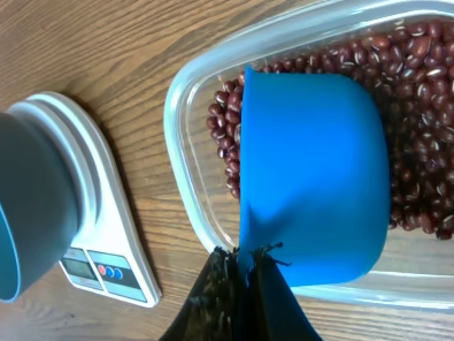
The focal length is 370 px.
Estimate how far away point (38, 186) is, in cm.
28.1
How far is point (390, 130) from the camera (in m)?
0.17
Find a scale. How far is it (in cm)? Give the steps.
Position in the image: (105, 263)
Edges: (44, 92), (117, 298)
Size in pixels = sqrt((117 - 44)^2 + (298 - 92)^2) = 219 px
Real size: about 21.8 cm
Distance = focal length * real size / size in pixels = 370 * 21.8 / 219 = 36.8 cm
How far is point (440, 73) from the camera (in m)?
0.14
